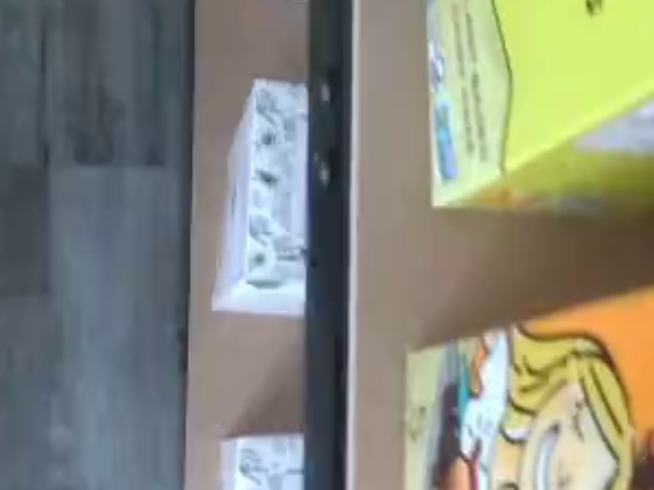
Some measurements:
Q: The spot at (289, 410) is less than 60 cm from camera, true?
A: Nope.
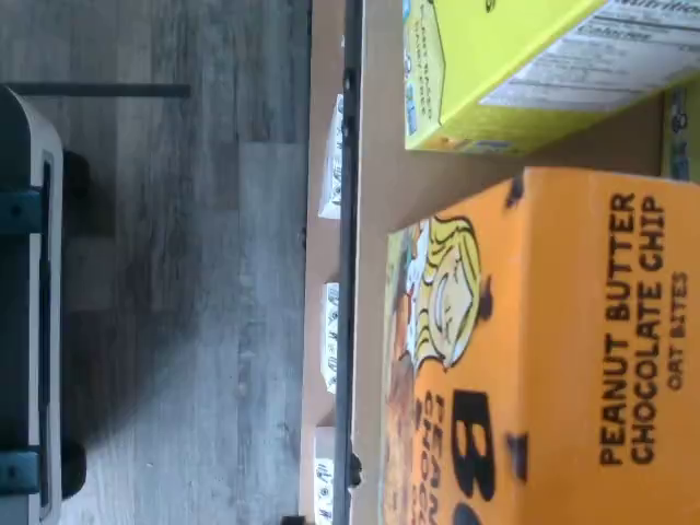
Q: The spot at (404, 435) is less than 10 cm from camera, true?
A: Nope.
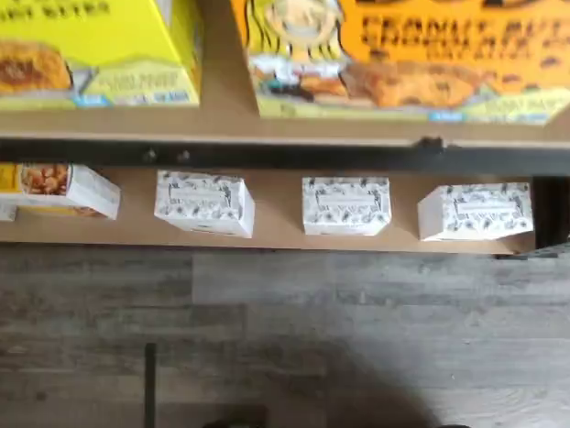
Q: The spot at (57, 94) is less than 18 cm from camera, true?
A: Nope.
